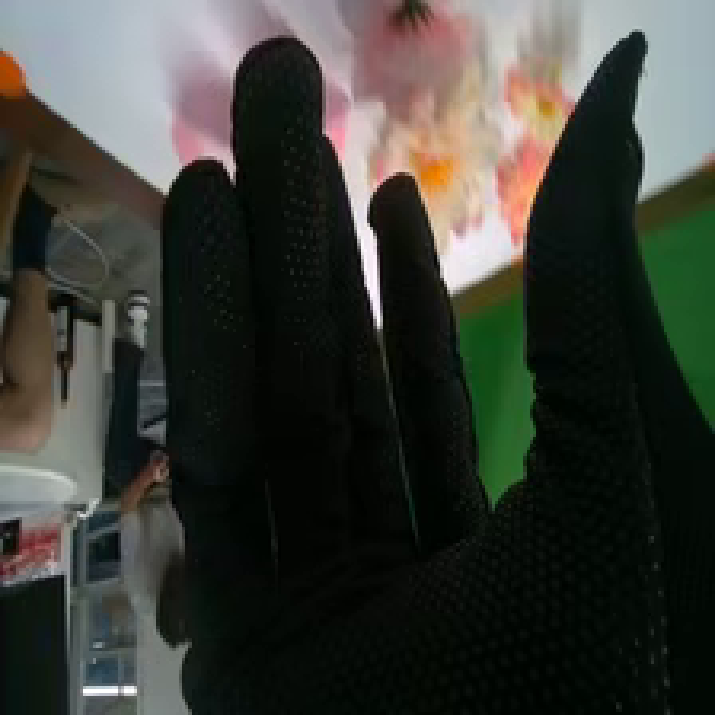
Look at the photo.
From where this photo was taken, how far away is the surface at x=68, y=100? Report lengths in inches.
5.8

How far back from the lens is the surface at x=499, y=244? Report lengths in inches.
11.8

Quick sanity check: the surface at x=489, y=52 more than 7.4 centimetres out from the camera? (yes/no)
Yes.

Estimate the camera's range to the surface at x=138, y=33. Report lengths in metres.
0.136

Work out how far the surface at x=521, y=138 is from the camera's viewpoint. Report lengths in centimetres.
21.3

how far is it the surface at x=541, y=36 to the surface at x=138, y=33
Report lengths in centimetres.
17.2

